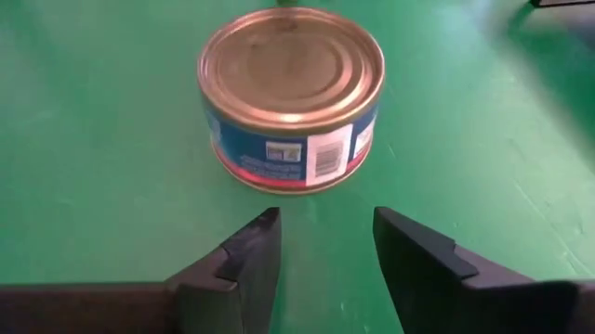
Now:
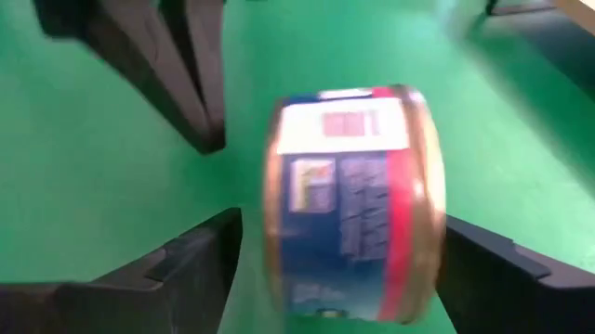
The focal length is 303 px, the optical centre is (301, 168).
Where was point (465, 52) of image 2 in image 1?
[499, 49]
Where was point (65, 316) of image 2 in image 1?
on the gripper
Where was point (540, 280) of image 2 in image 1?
on the gripper
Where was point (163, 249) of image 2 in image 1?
on the gripper
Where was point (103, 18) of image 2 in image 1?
moved
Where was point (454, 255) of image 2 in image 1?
on the gripper
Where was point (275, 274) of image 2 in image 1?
moved
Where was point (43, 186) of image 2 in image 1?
out of view
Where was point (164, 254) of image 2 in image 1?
on the gripper
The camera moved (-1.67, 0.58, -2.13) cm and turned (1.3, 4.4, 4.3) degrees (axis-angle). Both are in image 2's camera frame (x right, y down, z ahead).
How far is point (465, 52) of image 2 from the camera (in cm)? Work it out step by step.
In image 1: (499, 49)
Lens distortion: small
Corrected for the turn = (499, 49) rotated by (-1.3, -4.4, -4.3) degrees = (457, 49)
Shift in x = 457 − 465 = -8 px, too small to triangulate
Depth by eye ≈ 24.3 cm
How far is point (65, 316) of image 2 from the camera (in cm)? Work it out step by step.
In image 1: it moves with the camera, so can't triangulate
Depth by eye ≈ 3.7 cm
